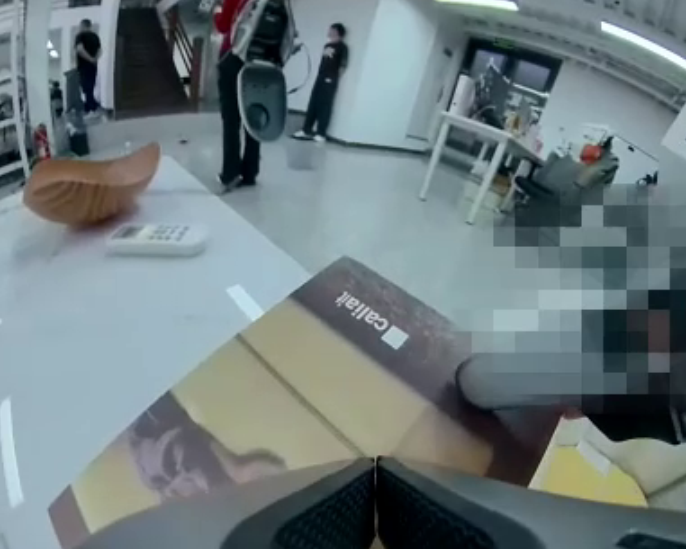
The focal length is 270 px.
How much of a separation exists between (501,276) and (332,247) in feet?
3.368

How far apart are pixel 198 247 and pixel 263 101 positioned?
1.585m

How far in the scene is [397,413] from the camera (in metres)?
0.111

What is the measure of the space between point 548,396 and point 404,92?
5.396m

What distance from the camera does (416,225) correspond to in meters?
1.864

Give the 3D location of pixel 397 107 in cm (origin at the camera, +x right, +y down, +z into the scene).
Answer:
(85.4, -291.5, 443.8)

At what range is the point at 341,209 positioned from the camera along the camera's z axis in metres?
1.842

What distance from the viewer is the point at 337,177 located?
99.86 inches

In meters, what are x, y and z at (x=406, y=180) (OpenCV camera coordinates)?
(0.680, -1.059, 3.000)

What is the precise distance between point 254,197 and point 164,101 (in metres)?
4.421

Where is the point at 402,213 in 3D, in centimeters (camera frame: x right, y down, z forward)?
(43.4, -46.4, 202.7)

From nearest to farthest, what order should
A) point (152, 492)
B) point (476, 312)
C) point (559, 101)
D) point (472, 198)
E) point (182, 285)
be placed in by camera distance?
point (152, 492)
point (182, 285)
point (476, 312)
point (472, 198)
point (559, 101)

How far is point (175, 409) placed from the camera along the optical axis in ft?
0.398

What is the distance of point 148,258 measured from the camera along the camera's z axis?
32.3 cm

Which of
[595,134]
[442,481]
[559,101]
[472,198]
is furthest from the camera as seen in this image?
[559,101]

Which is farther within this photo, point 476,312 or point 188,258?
point 476,312

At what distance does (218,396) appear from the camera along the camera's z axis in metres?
0.125

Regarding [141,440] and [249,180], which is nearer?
[141,440]

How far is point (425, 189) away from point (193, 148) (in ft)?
8.170

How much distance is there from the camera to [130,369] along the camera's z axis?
0.199 m

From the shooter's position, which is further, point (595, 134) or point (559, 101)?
point (559, 101)

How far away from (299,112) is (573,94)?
4758mm

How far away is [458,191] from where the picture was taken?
10.294 ft
